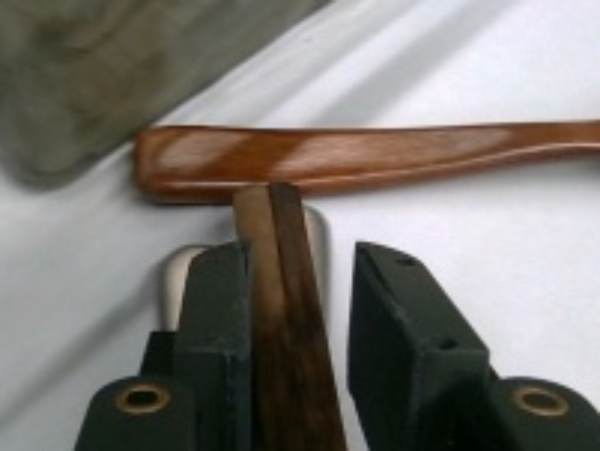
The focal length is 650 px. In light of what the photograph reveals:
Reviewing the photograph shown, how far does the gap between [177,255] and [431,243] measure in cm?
5.2

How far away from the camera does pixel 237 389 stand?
69mm

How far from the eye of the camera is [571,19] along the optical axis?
178 millimetres

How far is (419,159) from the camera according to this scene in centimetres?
13.7

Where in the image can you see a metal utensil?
(177, 279)

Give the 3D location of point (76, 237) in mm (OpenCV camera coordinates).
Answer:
(-44, 2, 124)

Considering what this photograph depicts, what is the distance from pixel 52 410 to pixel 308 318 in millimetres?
50

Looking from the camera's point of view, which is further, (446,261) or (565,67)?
(565,67)

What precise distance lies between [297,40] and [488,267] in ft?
0.227

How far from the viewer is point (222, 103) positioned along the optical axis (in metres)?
0.145

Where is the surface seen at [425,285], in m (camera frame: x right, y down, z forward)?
(0.016, 0.008, 0.085)

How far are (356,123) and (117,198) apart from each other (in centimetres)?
5.6

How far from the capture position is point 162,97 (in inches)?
5.23

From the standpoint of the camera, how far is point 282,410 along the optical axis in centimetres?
8.2

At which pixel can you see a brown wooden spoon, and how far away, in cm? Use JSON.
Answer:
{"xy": [508, 147], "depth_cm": 14.0}

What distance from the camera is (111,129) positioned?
0.127 m

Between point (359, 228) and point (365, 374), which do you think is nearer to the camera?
point (365, 374)

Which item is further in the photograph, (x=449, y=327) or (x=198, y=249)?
(x=198, y=249)

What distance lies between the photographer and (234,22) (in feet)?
0.446
